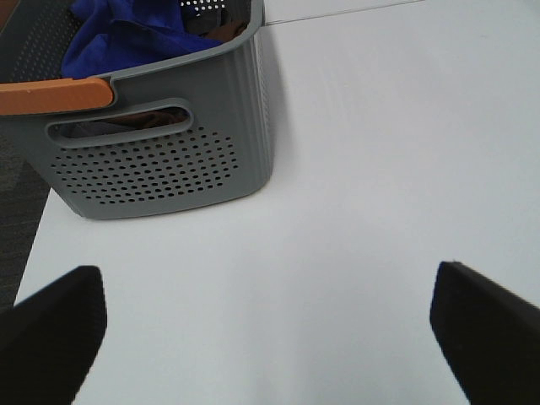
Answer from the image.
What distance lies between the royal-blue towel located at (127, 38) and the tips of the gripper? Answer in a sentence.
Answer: The Euclidean distance from the gripper fingertips to the royal-blue towel located at (127, 38) is 45.0 cm.
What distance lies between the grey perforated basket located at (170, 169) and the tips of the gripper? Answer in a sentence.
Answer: The Euclidean distance from the gripper fingertips to the grey perforated basket located at (170, 169) is 29.5 cm.
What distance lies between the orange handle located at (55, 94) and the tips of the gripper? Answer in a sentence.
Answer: The Euclidean distance from the gripper fingertips to the orange handle located at (55, 94) is 26.2 cm.
